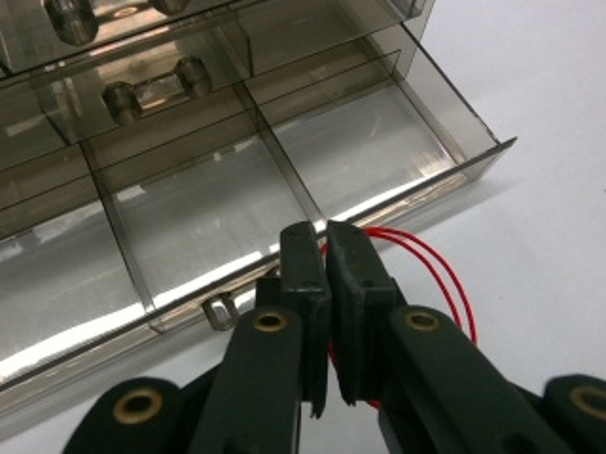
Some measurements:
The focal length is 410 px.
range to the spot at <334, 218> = 18 cm
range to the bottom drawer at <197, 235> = 17 cm
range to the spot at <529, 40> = 23 cm
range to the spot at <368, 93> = 20 cm
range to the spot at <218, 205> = 18 cm
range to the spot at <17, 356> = 15 cm
